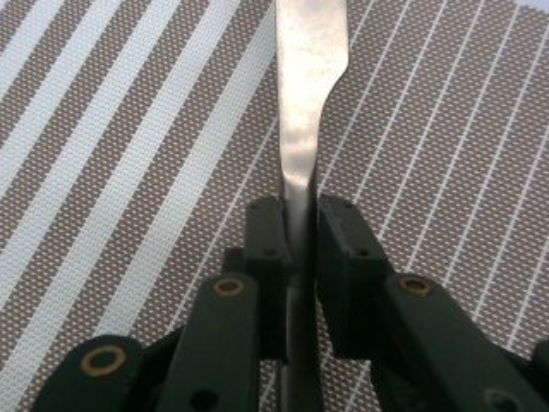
<question>Find the knife and give the pixel. Answer unknown if you can't see it.</question>
<answer>311,84</answer>
